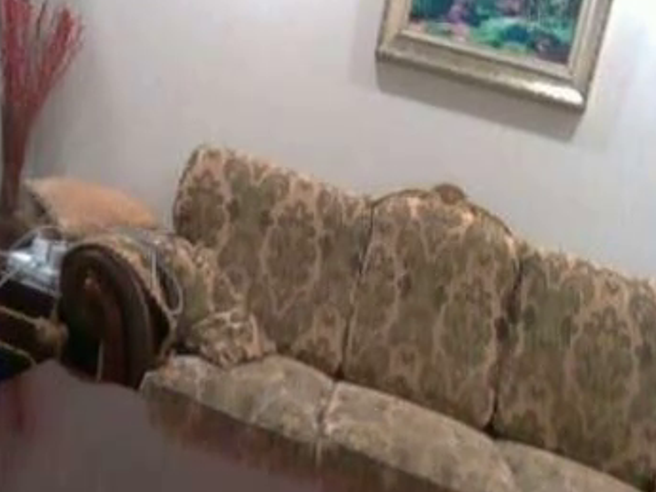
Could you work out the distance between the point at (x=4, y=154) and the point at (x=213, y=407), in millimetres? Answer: roughly 1492 mm
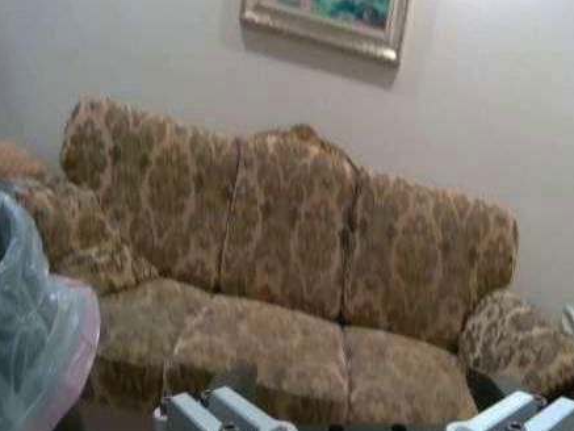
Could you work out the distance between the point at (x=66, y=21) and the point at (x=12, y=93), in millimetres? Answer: roughly 382 mm
